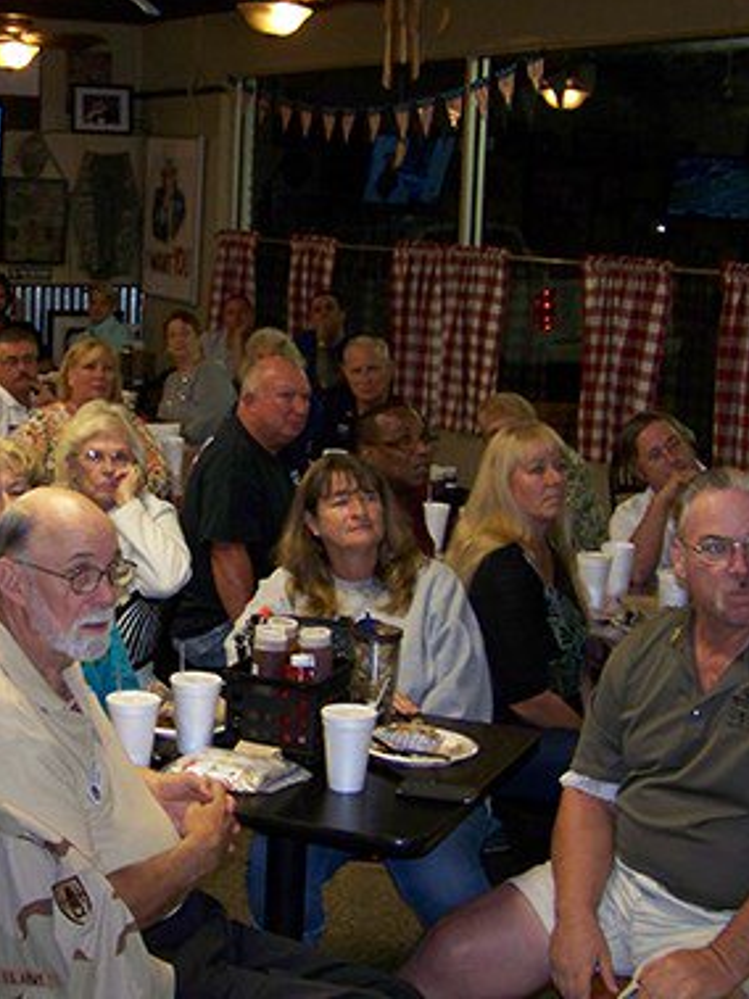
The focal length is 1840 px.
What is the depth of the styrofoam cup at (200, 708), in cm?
375.8
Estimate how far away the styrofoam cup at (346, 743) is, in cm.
356.1
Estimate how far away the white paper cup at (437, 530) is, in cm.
593.8
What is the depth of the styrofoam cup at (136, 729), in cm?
362.3
